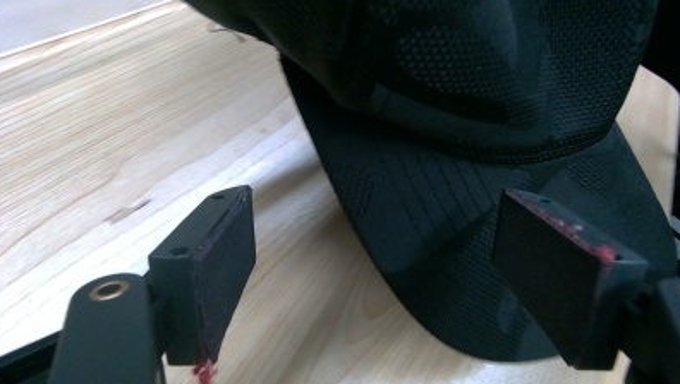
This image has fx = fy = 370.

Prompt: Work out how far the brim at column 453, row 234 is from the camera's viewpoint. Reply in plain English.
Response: Relative to the camera, the brim at column 453, row 234 sits at a depth of 13.8 centimeters.

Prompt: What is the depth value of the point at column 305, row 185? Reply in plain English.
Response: The point at column 305, row 185 lies at roughly 19.9 centimeters from the camera.

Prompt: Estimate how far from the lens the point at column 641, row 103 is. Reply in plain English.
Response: By my estimate, the point at column 641, row 103 is 34.7 centimeters from the camera.

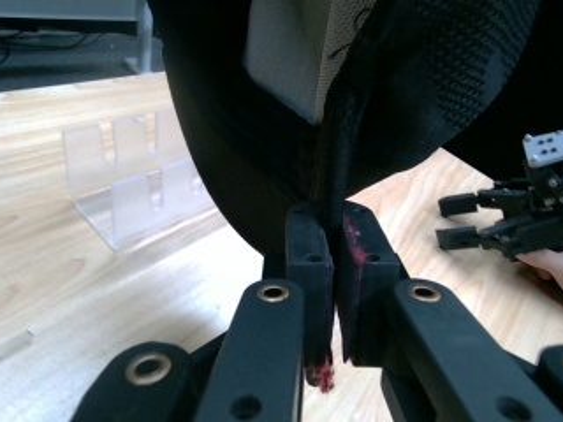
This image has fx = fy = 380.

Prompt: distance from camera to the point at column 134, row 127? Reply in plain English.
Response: The depth of the point at column 134, row 127 is 31.4 centimeters.

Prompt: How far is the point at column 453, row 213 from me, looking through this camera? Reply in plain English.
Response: From where the picture was taken, the point at column 453, row 213 is about 43.4 centimeters away.

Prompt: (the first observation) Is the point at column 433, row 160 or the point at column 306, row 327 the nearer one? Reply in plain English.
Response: Of the point at column 433, row 160 and the point at column 306, row 327, nearest the camera position is the point at column 433, row 160.

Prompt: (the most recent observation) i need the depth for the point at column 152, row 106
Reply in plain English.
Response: Relative to the camera, the point at column 152, row 106 sits at a depth of 45.2 centimeters.

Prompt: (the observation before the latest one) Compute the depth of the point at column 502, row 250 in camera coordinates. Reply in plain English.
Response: The range from the camera to the point at column 502, row 250 is 9.9 centimeters.

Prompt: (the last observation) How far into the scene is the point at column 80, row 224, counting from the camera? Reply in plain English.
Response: The z-distance from the camera to the point at column 80, row 224 is 30.0 centimeters.

